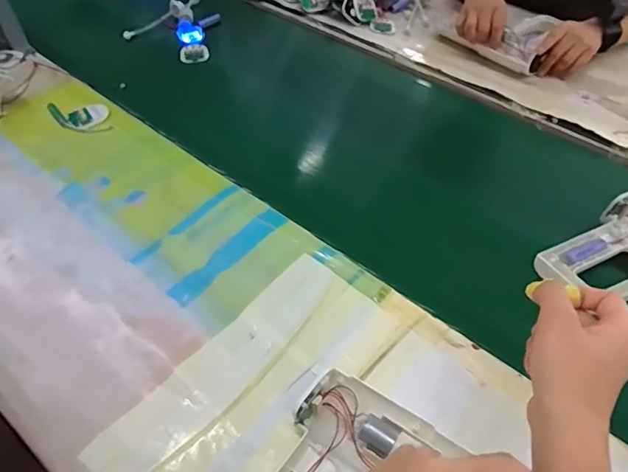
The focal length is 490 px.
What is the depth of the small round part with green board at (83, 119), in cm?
73.7
